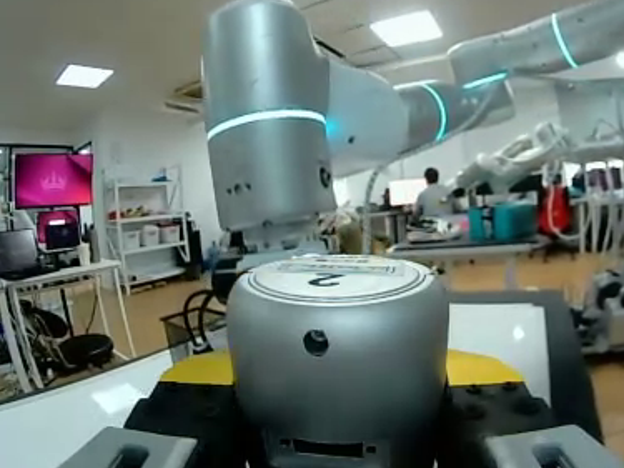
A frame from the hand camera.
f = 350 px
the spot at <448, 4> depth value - 95.4 inches.
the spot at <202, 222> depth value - 219.6 inches.
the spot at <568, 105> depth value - 147.2 inches.
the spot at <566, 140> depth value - 49.6 inches.
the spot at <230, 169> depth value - 9.8 inches.
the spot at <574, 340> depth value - 16.6 inches.
